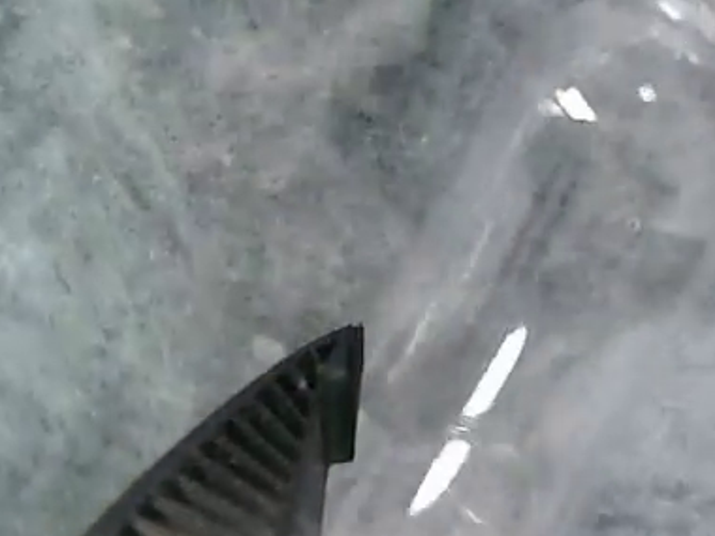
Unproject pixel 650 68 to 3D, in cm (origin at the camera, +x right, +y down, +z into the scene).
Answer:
(5.1, -3.5, 14.2)

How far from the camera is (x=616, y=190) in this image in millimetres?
148

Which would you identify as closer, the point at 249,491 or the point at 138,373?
the point at 249,491

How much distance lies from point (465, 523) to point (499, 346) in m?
0.040

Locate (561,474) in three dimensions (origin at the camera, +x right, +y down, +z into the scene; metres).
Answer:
(0.041, 0.041, 0.168)

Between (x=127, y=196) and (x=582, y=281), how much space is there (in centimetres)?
8.9

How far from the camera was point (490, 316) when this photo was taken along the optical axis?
0.530 ft

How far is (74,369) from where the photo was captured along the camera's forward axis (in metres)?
0.180

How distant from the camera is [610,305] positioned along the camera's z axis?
155mm

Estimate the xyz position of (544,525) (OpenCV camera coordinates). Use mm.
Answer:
(38, 52, 172)

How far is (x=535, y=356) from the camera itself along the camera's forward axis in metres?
0.162

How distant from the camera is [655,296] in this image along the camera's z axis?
15.3 cm

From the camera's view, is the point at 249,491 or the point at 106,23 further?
the point at 106,23

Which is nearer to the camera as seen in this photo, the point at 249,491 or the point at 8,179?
the point at 249,491

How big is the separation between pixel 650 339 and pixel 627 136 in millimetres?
39

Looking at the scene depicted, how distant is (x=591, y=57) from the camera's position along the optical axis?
14.4 centimetres

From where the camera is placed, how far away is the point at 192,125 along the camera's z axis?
16.3 cm

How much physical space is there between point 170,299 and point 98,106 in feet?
0.129

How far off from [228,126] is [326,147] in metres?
0.019

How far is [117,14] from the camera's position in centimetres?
15.9

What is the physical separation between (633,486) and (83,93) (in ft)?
0.426
